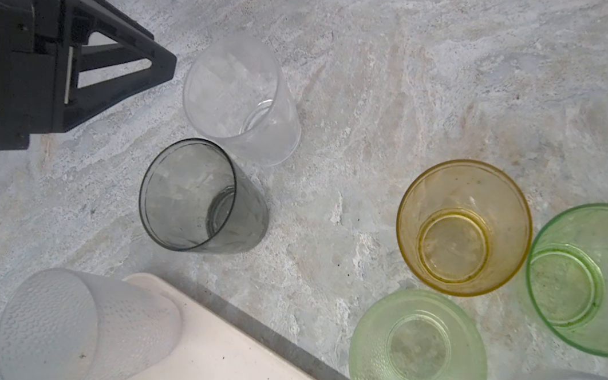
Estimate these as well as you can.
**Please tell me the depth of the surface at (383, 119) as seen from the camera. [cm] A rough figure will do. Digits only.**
33

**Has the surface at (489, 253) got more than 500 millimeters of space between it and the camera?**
no

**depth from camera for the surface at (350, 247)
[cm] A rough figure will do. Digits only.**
31

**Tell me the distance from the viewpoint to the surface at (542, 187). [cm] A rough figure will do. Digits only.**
27

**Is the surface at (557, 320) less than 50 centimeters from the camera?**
yes

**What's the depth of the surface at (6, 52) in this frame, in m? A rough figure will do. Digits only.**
0.17

